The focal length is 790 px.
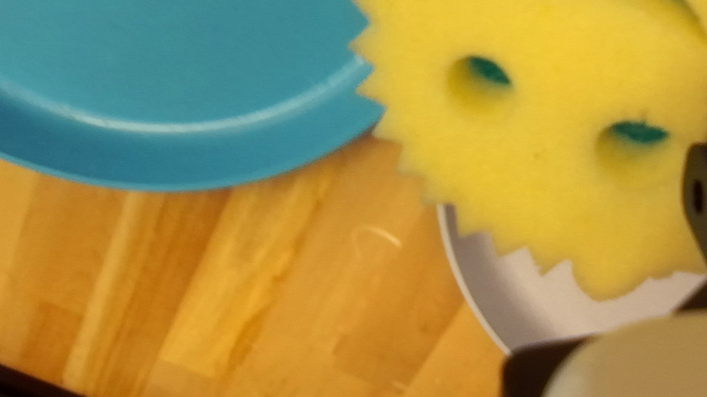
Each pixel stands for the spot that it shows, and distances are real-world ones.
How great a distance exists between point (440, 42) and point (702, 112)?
54mm

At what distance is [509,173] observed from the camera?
0.565 feet

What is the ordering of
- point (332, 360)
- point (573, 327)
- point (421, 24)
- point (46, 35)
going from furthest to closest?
point (332, 360)
point (573, 327)
point (46, 35)
point (421, 24)

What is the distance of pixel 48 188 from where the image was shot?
33.1cm

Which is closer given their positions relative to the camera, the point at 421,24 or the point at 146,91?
the point at 421,24

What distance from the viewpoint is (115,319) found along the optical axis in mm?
364

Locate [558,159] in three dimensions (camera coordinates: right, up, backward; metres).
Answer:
(0.044, 0.008, -0.166)

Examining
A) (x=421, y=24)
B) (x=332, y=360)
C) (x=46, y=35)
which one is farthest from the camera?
(x=332, y=360)

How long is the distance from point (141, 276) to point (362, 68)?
14.2 centimetres

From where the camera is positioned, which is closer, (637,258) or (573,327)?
(637,258)

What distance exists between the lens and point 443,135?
0.567 feet

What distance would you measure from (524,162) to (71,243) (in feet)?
0.767

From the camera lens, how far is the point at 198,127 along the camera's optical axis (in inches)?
11.77

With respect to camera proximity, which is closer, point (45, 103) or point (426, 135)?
point (426, 135)

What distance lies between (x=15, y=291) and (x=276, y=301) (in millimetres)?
113

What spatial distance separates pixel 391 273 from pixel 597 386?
0.257 m

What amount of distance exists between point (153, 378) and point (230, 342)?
0.045 meters

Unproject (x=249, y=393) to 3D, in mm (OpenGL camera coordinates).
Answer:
(-46, -89, -377)

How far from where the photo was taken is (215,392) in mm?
379

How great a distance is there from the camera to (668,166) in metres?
0.160

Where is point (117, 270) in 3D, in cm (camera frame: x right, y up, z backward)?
(-9.8, -2.9, -34.9)

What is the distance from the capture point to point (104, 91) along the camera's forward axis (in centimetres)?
29.9

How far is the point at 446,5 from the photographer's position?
0.155 meters
